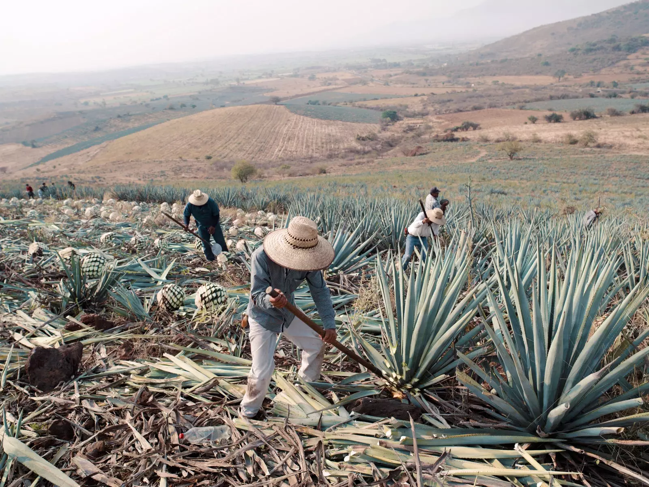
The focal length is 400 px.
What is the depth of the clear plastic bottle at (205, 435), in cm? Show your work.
Edge pixels: (179, 436), (231, 432)
Real span ≈ 30.8 cm
Span in the image = √((231 - 179)² + (436 - 432)²) = 52 px
Depth = focal length × real span / span in the image = 400 × 30.8 / 52 = 236.9 cm
